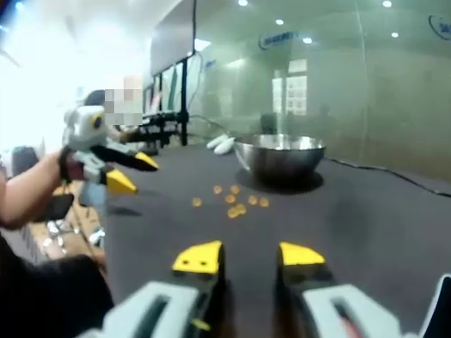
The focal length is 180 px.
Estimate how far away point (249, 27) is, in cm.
81.2
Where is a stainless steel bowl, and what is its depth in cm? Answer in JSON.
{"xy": [275, 157], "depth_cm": 30.0}
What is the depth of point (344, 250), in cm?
17.2
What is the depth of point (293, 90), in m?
0.728
